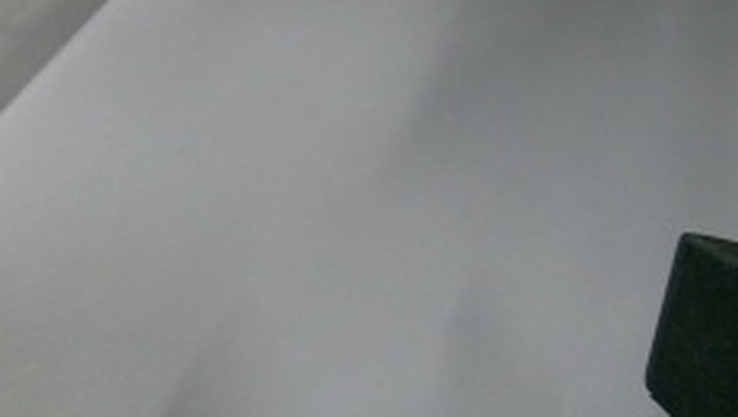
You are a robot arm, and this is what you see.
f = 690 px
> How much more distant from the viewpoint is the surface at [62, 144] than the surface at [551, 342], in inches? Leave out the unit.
1.3
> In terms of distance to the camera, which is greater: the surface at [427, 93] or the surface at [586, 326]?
surface at [427, 93]
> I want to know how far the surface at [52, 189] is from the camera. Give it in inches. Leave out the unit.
6.5
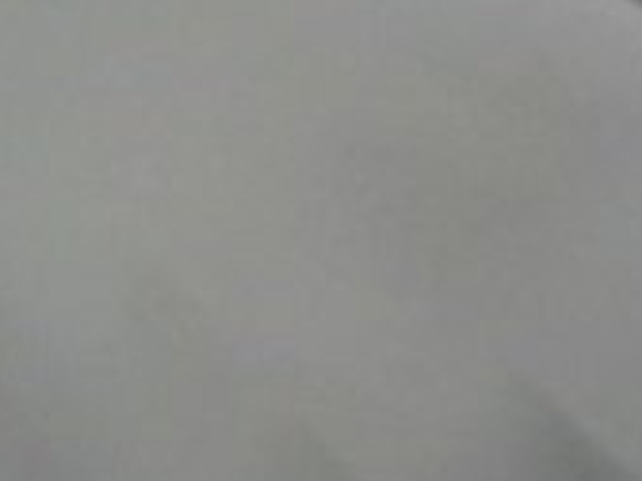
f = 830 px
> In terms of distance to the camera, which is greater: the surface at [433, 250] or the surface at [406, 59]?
surface at [406, 59]
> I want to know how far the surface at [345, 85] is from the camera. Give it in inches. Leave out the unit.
6.7
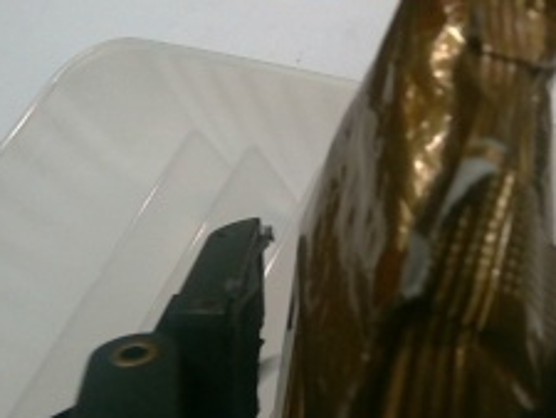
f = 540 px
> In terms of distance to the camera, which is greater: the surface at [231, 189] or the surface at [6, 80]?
surface at [6, 80]
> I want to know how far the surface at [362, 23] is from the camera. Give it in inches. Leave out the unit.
11.3
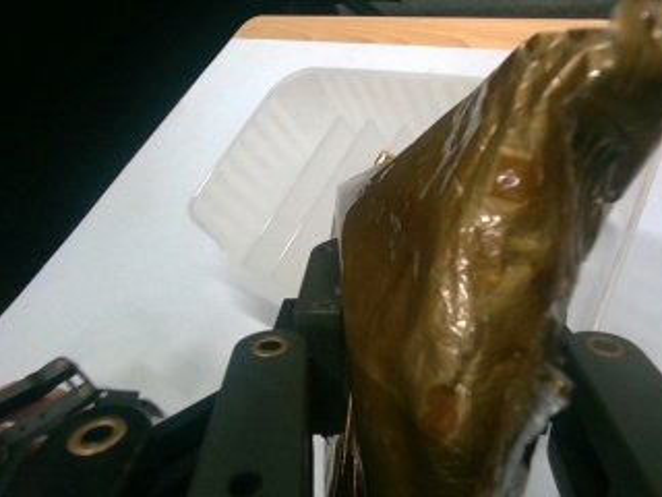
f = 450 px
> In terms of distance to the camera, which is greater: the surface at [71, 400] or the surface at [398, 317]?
surface at [71, 400]
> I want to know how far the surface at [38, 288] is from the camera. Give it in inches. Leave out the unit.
18.9
